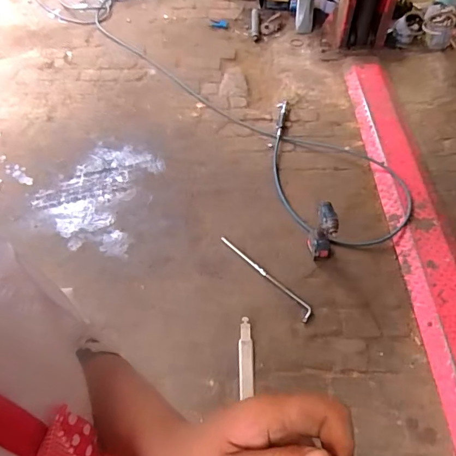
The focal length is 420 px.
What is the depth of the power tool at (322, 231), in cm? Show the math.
Opposite edges: (331, 203), (314, 260)
Real size across the line of sight: about 23.3 cm
Size in the image = sqrt((331 - 314)^2 + (260 - 203)^2) = 59 px
Distance from the camera = focal length * real size / size in the image = 420 * 23.3 / 59 = 165.9 cm
